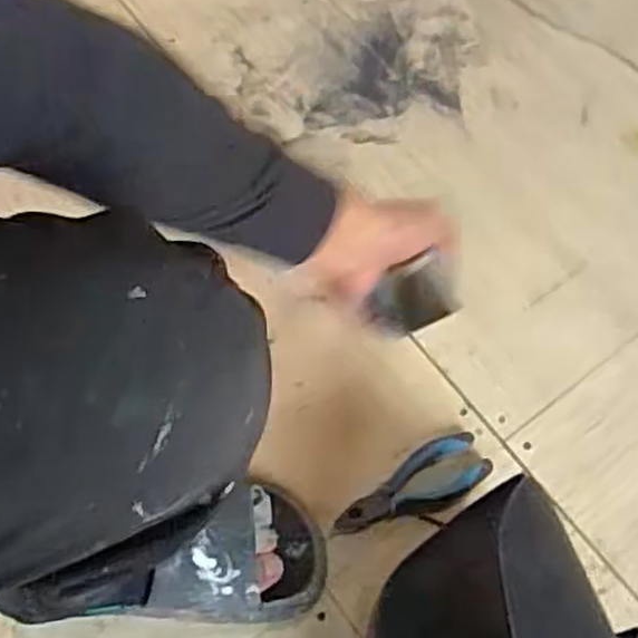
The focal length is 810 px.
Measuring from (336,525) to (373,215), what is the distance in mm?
319

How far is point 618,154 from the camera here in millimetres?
949

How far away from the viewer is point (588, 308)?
0.860 m

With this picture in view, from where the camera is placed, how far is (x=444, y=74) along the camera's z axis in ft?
3.283

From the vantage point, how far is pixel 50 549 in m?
0.313

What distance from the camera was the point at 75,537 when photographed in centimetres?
30.7

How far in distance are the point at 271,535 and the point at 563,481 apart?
0.283 meters

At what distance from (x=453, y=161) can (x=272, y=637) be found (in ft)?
1.807

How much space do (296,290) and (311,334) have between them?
0.165 feet

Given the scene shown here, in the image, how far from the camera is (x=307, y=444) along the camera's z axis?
2.562 ft

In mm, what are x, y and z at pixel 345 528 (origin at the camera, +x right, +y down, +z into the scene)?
(25, 188, 746)

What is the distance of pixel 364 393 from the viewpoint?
0.808 metres

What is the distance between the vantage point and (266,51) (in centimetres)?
100.7

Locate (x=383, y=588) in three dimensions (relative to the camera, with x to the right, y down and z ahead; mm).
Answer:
(58, 237, 731)

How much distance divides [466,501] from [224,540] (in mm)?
224

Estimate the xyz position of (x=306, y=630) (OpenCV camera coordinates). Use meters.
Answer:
(-0.010, 0.265, 0.708)

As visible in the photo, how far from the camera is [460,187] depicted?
3.029 ft

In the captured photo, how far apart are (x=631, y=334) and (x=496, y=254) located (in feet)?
0.538
